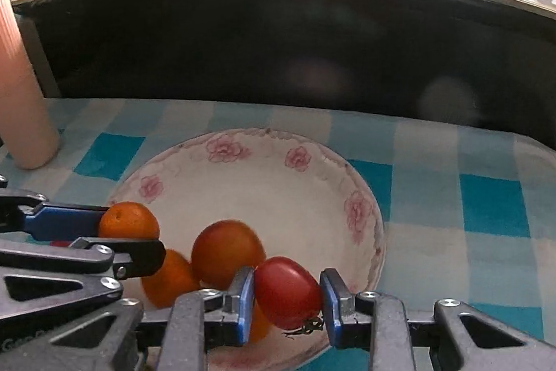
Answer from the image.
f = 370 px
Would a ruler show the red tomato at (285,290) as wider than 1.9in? No
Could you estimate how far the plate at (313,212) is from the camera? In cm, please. 25.2
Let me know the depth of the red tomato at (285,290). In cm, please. 13.2
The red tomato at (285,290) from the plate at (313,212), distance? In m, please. 0.124
